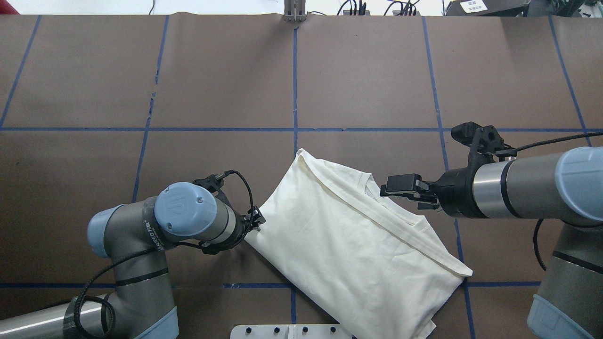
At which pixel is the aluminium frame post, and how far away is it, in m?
(294, 10), 0.990 m
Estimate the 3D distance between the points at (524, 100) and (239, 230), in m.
0.87
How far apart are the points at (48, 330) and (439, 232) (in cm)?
76.5
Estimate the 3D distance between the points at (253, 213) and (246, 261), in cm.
15.9
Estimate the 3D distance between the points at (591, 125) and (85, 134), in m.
1.39
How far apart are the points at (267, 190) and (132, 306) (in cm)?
42.2
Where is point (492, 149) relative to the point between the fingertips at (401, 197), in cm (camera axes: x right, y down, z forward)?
9.2, -8.0, -13.5
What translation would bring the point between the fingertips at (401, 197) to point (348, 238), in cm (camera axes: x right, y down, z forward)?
-7.2, 11.5, 17.8
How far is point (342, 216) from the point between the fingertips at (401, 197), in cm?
22.6
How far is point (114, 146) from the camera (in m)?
0.88
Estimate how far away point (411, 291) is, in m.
0.73
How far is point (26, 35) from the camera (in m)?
1.00
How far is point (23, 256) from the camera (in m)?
0.76
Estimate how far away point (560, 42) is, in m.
1.02
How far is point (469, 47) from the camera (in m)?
1.00
